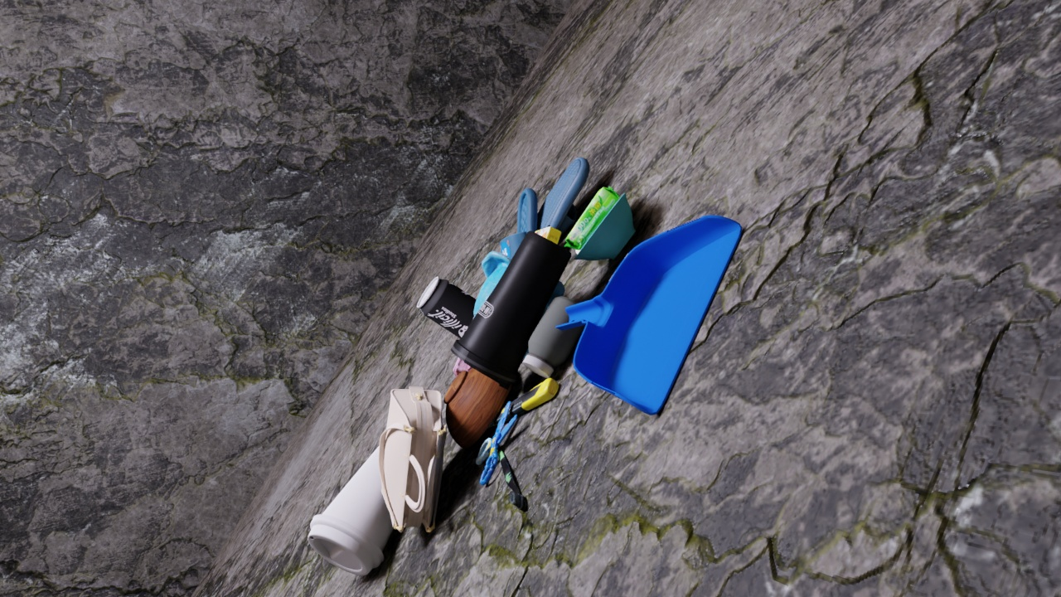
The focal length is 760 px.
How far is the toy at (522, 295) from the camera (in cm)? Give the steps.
Edges: (545, 239), (478, 369)
Actual span ≈ 23.2 cm
Span in the image = √((545 − 478)² + (369 − 239)²) = 146 px
Distance = focal length × actual span ÷ span in the image = 760 × 23.2 ÷ 146 = 120.8 cm
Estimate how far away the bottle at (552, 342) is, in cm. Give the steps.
Edges: (573, 301), (531, 371)
Actual span ≈ 11.4 cm
Span in the image = √((573 − 531)² + (371 − 301)²) = 82 px
Distance = focal length × actual span ÷ span in the image = 760 × 11.4 ÷ 82 = 105.7 cm
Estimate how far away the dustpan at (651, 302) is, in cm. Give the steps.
Edges: (720, 215), (633, 406)
Actual span ≈ 25.3 cm
Span in the image = √((720 − 633)² + (406 − 215)²) = 210 px
Distance = focal length × actual span ÷ span in the image = 760 × 25.3 ÷ 210 = 91.6 cm
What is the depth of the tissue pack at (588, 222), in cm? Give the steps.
Edges: (613, 188), (568, 247)
Actual span ≈ 11.4 cm
Span in the image = √((613 − 568)² + (247 − 188)²) = 74 px
Distance = focal length × actual span ÷ span in the image = 760 × 11.4 ÷ 74 = 117.1 cm
